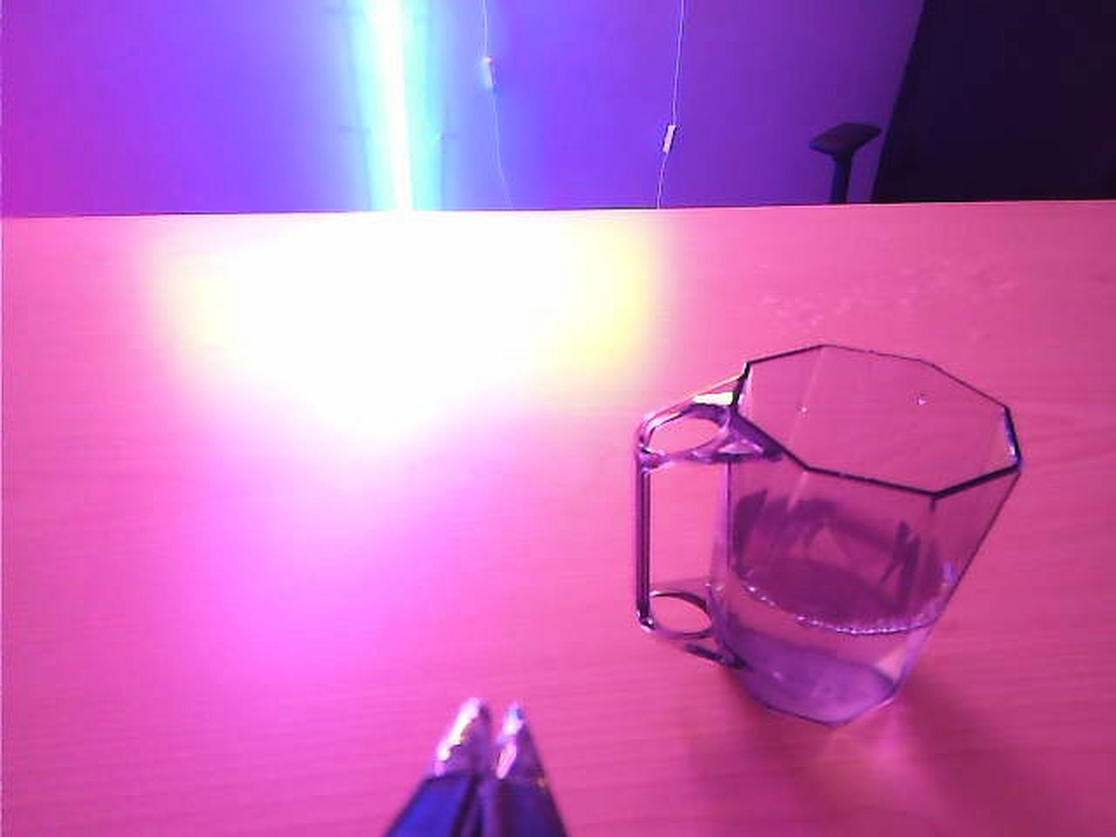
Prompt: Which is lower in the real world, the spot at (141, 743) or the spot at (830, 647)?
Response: The spot at (141, 743)

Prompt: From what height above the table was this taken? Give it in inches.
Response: 8.8 in

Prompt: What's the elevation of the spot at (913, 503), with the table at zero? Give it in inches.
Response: 4.0 in

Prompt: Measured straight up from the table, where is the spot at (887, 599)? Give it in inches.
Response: 2.5 in

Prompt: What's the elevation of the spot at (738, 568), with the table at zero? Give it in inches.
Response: 2.2 in

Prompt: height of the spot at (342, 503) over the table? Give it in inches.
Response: 0.0 in

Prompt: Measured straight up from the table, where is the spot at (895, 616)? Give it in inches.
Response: 2.2 in

